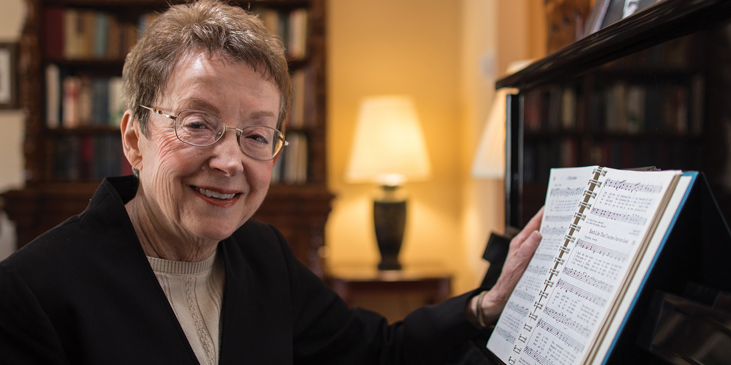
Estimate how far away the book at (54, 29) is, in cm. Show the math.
Endpoints: (53, 7), (53, 57)
Physical span ≈ 28.9 cm
Span in pixels = 57 − 7 = 50 px
Focal length ≈ 470 px
Depth = focal length × physical span / span in pixels = 470 × 28.9 / 50 = 271.7 cm
